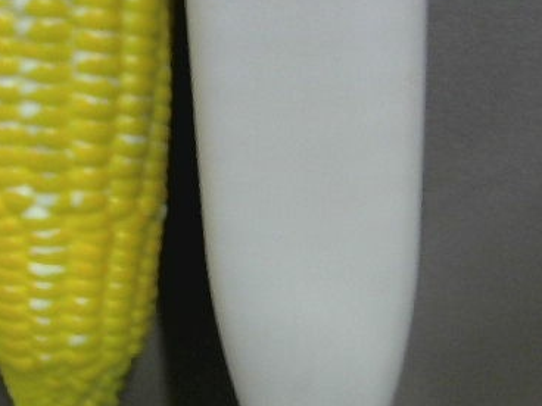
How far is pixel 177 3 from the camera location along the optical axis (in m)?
0.139

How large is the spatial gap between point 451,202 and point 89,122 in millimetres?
95

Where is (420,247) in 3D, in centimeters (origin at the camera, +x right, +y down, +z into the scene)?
(3.9, 1.2, 17.7)

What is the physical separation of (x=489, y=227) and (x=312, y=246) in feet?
0.277

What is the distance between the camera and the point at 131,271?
140 mm

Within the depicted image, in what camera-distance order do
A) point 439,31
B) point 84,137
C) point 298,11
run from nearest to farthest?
1. point 298,11
2. point 84,137
3. point 439,31

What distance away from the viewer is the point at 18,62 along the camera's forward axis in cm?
11.8

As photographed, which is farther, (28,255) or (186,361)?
(186,361)

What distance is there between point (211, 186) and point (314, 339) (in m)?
0.030

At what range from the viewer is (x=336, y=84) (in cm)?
10.4

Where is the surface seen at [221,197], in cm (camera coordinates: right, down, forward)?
(-0.8, -0.1, 11.1)

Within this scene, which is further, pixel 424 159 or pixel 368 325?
pixel 424 159

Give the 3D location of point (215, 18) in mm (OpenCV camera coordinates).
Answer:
(-8, -28, 105)

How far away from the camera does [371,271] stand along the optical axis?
11.0cm

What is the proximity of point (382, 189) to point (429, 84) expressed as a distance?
69mm

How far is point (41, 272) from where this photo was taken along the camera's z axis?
0.427ft

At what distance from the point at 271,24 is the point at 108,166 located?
44 millimetres

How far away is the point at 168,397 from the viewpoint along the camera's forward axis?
18.1 cm

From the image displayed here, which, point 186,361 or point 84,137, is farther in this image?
point 186,361

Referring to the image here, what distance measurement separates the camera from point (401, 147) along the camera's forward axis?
10.9 cm

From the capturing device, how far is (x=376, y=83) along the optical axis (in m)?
0.105

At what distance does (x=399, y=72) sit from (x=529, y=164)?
3.23 inches

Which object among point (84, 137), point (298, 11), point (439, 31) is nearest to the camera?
point (298, 11)
